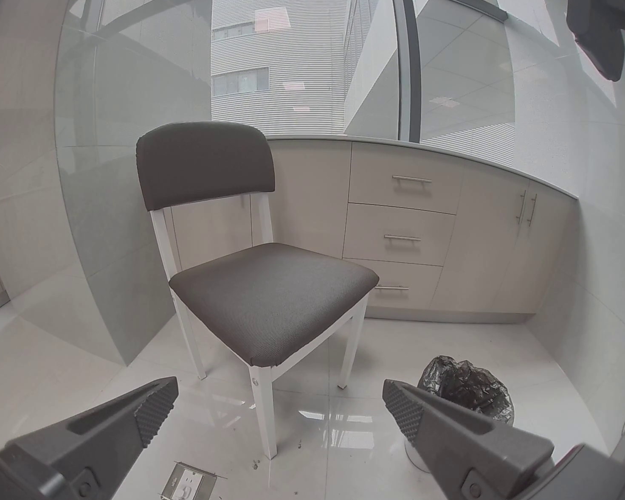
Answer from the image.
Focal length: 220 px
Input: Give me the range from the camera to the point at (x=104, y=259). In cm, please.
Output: It's roughly 51.4 centimetres from the lens.
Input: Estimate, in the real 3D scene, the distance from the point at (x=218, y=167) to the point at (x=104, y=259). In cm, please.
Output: Straight line: 48.8 centimetres.
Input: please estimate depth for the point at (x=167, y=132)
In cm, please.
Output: Approximately 39.1 centimetres.
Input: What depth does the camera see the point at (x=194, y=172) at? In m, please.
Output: Its depth is about 0.459 metres.
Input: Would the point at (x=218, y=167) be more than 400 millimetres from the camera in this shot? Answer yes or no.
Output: Yes
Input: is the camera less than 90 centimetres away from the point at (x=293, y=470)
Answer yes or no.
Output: Yes
